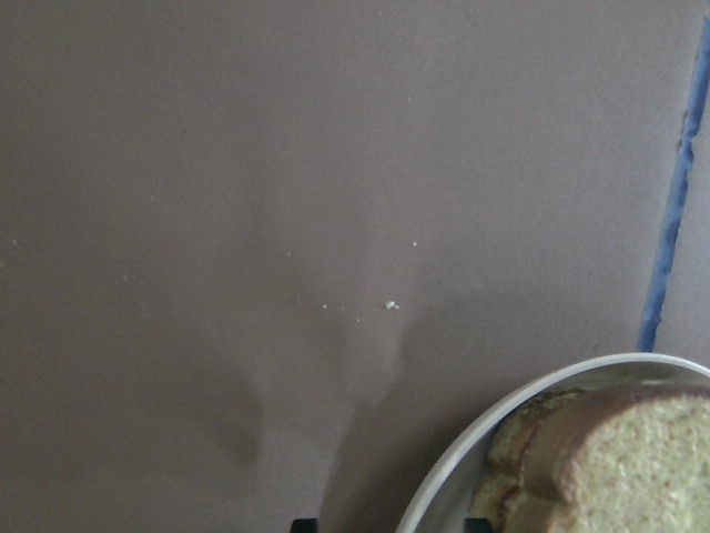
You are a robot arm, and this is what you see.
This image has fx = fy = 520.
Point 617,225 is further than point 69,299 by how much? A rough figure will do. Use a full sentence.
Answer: Measured from the camera, point 617,225 sits behind point 69,299 by 7 centimetres.
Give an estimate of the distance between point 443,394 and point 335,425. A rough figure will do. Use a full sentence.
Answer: A straight line from point 443,394 to point 335,425 would be 4 centimetres long.
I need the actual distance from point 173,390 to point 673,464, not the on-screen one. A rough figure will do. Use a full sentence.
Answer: A string stretched from point 173,390 to point 673,464 would measure 16 centimetres.
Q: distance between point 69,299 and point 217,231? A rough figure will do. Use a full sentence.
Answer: distance from point 69,299 to point 217,231 is roughly 5 centimetres
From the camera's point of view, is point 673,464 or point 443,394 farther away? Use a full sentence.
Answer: Measured from the camera, the farther of point 443,394 and point 673,464 is point 443,394.
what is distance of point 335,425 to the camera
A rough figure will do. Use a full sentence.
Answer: Seen from the camera, point 335,425 lies at a depth of 19 centimetres.
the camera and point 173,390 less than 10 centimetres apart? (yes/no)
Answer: No
